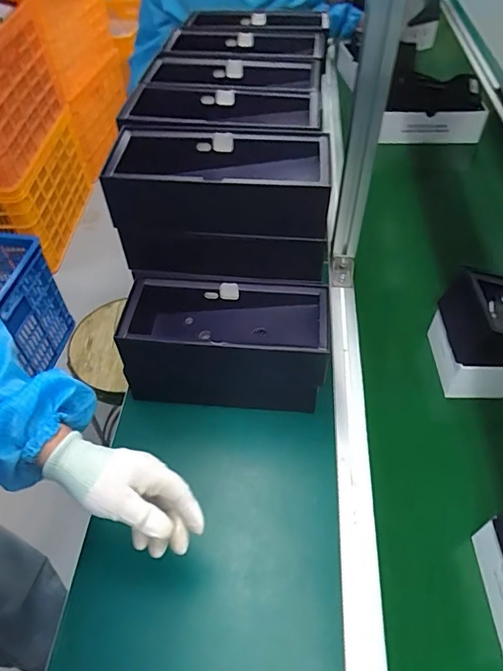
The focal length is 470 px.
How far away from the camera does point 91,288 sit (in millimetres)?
2277

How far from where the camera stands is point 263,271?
1.946 ft

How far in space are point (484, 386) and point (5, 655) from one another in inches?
35.75

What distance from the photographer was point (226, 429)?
637 mm

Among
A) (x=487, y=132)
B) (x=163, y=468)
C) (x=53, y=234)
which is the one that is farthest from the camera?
(x=53, y=234)

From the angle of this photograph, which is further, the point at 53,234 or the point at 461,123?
the point at 53,234

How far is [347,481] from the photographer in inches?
23.34

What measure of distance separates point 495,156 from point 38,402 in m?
1.053

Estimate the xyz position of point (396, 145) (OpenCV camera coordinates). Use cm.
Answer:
(34.1, -44.6, 109.6)

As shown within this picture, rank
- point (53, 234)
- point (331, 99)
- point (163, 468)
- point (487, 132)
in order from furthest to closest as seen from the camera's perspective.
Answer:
point (53, 234) > point (331, 99) > point (487, 132) > point (163, 468)

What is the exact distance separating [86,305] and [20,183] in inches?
30.67

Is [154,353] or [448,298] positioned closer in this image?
[154,353]

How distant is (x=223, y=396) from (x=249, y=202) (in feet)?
0.836

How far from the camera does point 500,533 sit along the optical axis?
0.467 m

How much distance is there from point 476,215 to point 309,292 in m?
0.687

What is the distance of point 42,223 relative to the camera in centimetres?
177.4

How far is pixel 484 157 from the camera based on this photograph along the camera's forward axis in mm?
1048

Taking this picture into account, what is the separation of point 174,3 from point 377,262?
848mm

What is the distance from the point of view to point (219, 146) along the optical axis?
583 mm

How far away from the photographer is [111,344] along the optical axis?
107.1 cm

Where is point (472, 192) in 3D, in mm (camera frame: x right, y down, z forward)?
(505, -326, 1068)

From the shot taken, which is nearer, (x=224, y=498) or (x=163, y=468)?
(x=163, y=468)

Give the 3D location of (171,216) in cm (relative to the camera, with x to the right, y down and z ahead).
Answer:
(-9.4, -13.9, 54.6)
